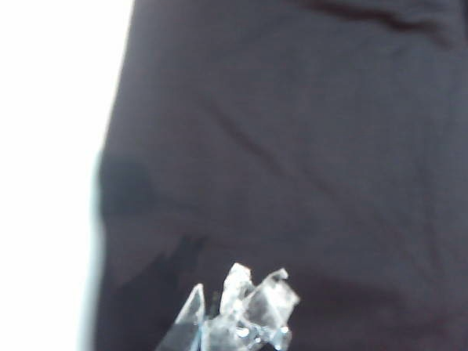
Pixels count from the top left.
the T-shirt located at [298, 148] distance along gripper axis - 5.7 in
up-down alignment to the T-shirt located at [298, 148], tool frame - Down: 1.0 in
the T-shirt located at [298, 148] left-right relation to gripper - Right
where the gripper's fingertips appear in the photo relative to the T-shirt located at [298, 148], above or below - Below
